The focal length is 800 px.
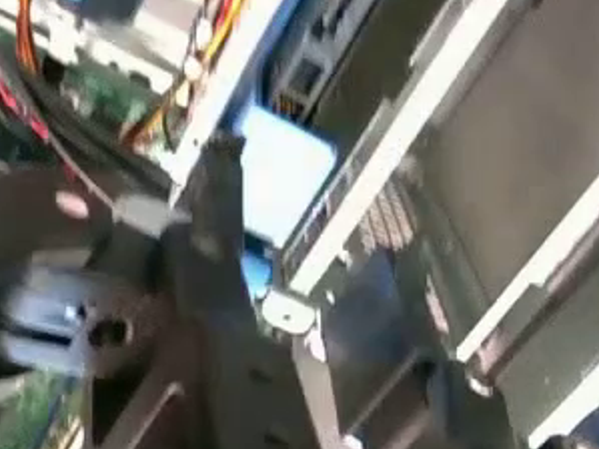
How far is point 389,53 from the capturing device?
0.174 m

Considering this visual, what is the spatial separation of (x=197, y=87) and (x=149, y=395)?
0.170 meters

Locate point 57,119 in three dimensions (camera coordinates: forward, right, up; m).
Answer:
(0.252, -0.078, 0.033)

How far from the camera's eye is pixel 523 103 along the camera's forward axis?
0.277 meters

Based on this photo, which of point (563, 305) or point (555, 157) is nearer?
point (563, 305)

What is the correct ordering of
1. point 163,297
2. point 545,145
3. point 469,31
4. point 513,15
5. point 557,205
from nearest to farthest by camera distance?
point 163,297
point 469,31
point 557,205
point 545,145
point 513,15

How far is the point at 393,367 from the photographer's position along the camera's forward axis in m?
0.121

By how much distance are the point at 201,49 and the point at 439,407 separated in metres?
0.166

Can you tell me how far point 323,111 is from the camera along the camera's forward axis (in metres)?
0.178

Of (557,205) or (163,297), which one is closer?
(163,297)

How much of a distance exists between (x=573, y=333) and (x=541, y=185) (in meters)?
0.071

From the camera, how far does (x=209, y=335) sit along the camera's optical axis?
0.295 ft

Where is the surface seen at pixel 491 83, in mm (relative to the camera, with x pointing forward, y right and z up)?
(312, 72, 53)

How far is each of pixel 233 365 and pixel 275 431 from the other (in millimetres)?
10

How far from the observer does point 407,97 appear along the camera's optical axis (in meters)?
0.177

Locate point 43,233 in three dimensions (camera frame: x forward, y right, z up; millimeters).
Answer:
(99, -33, -1)

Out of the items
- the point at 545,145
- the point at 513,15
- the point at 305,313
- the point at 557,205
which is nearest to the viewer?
the point at 305,313

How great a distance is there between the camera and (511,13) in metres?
0.317

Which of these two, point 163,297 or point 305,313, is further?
point 305,313

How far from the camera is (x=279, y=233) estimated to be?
0.183 metres

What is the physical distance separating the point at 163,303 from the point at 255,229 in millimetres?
78

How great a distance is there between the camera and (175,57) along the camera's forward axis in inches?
12.59
